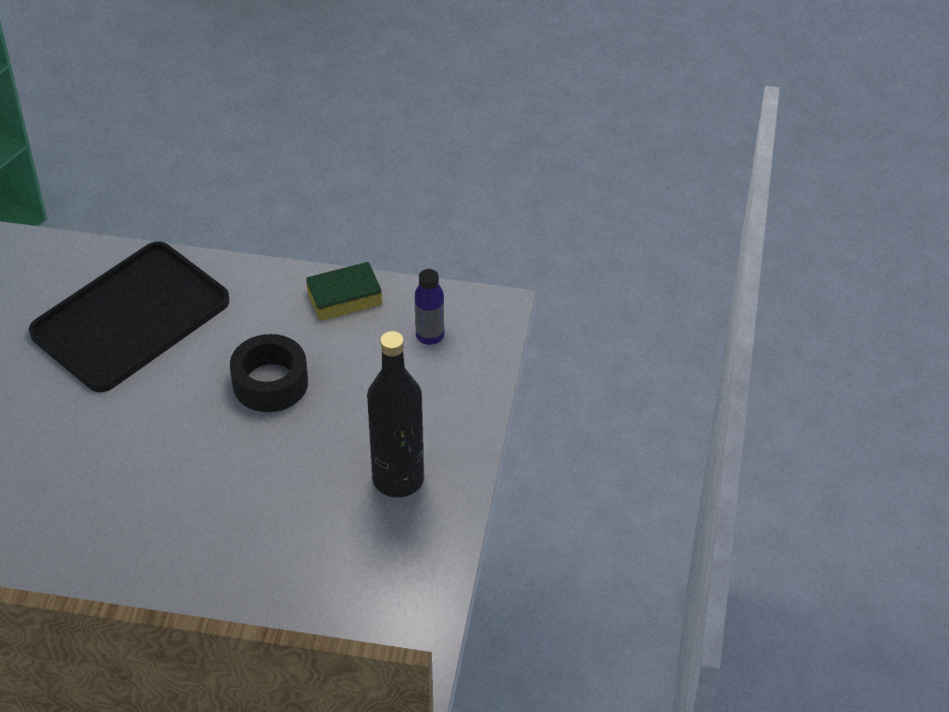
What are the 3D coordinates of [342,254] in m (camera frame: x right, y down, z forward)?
(-0.289, -0.222, 4.096)

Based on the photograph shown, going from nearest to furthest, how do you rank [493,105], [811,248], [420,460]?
[420,460] → [811,248] → [493,105]

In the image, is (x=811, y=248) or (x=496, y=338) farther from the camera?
(x=811, y=248)

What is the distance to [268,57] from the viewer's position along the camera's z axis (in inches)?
178.49

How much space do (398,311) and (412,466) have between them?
36.5 centimetres

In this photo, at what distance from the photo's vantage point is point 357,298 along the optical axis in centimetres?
293.1

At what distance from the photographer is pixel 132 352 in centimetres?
289.2

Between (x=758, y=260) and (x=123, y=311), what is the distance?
107.2 centimetres

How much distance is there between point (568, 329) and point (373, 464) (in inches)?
52.37

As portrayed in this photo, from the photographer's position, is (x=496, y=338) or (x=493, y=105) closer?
(x=496, y=338)

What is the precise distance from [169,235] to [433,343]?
1.39m

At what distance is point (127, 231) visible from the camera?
163.02 inches

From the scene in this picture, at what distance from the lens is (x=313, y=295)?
2929 millimetres

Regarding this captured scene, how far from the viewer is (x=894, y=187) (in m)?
4.24

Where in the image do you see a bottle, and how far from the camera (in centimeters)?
(429, 308), 284.6 centimeters

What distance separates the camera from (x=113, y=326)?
292.7 centimetres

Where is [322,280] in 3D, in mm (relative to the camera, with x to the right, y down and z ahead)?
(-240, -119, 2950)

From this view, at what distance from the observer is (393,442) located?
2.62 m

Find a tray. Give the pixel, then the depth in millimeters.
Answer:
(129,316), 2942 millimeters
